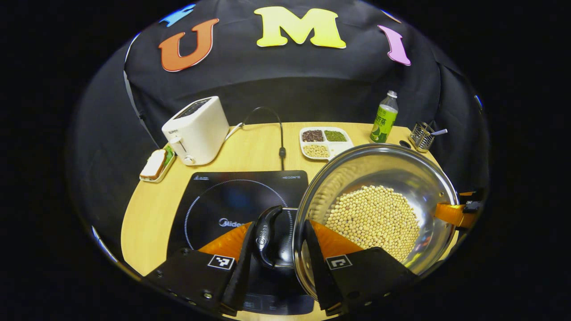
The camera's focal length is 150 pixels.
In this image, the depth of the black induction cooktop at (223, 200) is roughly 9.1 in.
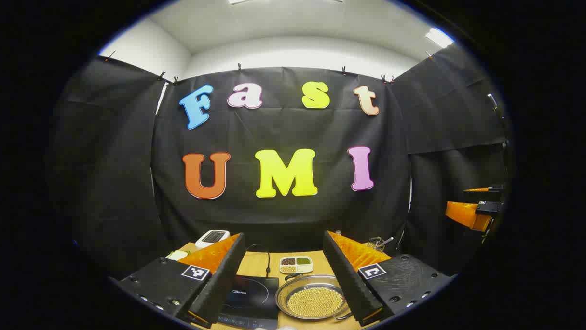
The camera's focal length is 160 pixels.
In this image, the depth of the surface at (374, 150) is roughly 33.7 in.
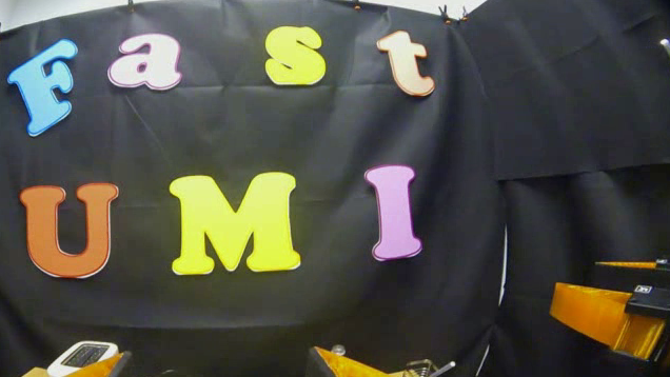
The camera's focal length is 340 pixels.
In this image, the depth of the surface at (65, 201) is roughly 26.4 in.
